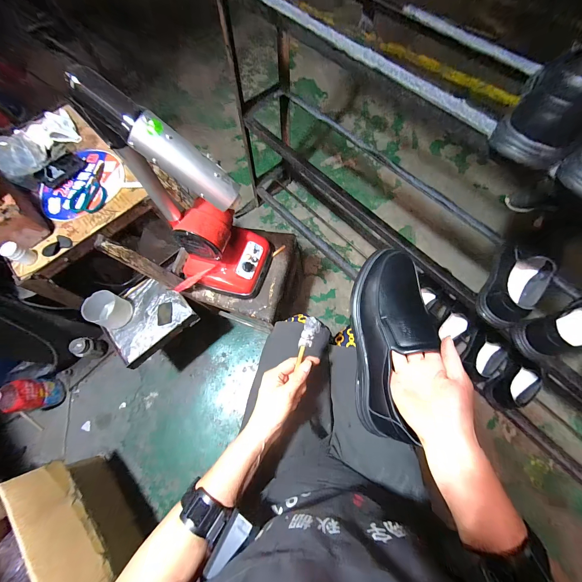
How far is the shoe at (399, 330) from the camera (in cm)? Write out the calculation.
Edge pixels: (390, 249), (403, 442)
Actual span across the line of sight ≈ 27.9 cm
Span in pixels = √((403 − 390)² + (442 − 249)²) = 193 px
Focal length ≈ 260 px
Distance = focal length × actual span ÷ span in pixels = 260 × 27.9 ÷ 193 = 37.6 cm
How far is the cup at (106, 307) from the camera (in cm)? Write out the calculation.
Edge pixels: (85, 299), (129, 321)
Actual span across the line of sight ≈ 13.8 cm
Span in pixels = √((129 − 85)² + (321 − 299)²) = 49 px
Distance = focal length × actual span ÷ span in pixels = 260 × 13.8 ÷ 49 = 73.2 cm
